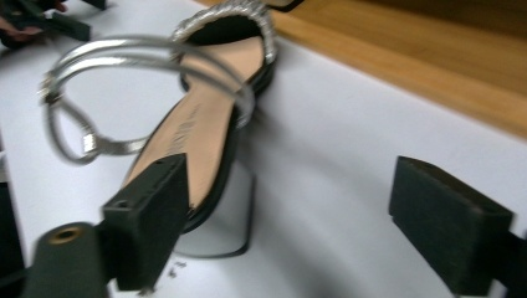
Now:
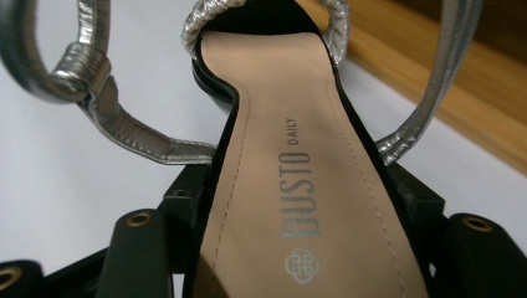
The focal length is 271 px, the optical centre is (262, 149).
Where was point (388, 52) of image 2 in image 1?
[364, 44]
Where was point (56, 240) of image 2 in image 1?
hidden
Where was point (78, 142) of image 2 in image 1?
[123, 157]
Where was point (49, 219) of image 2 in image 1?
hidden
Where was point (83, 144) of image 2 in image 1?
[127, 158]
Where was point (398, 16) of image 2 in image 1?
[374, 12]
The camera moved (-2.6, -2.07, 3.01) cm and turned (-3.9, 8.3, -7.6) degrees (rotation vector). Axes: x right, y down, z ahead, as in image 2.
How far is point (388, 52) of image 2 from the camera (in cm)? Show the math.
Same point in image 1: (364, 44)
Lens distortion: small
Corrected for the turn = (364, 44) rotated by (3.9, -8.3, 7.6) degrees = (337, 39)
Parallax in x = 337 - 388 = -51 px
Pixels from centre = 337 - 262 = 75 px
Depth = (focal length * move right - pixels from centre * move ahead) / parallax = (271 * (-2.6) - 75 * 3.01) / (-51) = (-704.6 - 225.75) / (-51) = -930.35 / (-51) = 18.2 cm
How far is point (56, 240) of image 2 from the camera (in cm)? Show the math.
Same point in image 1: hidden, so can't triangulate
Depth by eye ~ 14.1 cm
